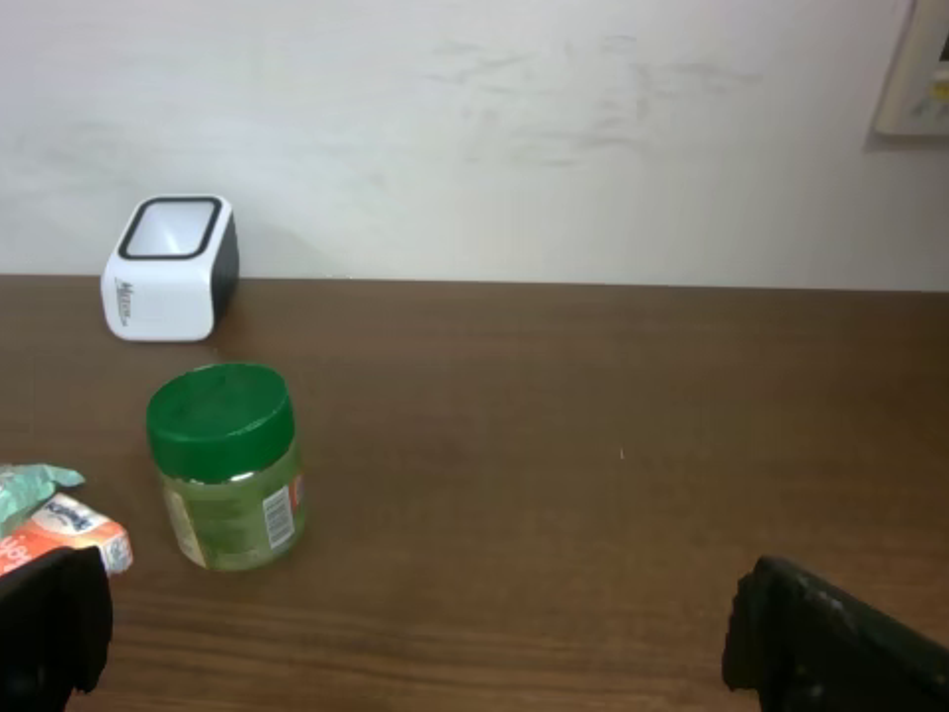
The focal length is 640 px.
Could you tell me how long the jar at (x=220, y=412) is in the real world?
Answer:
around 10 centimeters
